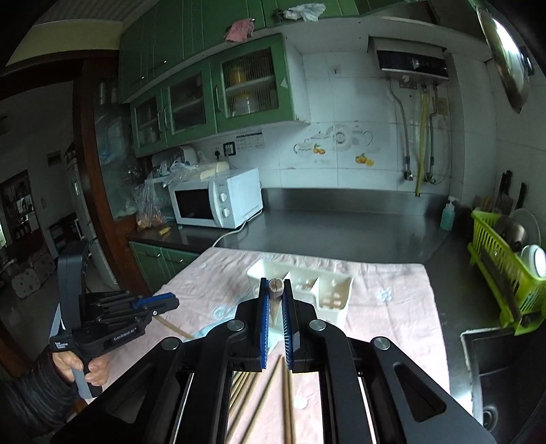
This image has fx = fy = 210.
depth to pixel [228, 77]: 76.0 cm
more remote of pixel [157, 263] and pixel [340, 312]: pixel [157, 263]
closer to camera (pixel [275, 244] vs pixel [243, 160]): pixel [275, 244]
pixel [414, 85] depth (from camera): 66.8 cm
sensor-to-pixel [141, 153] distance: 110.8 cm
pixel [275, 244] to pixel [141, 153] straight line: 107.6 cm
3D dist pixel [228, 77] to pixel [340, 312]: 100.3 cm
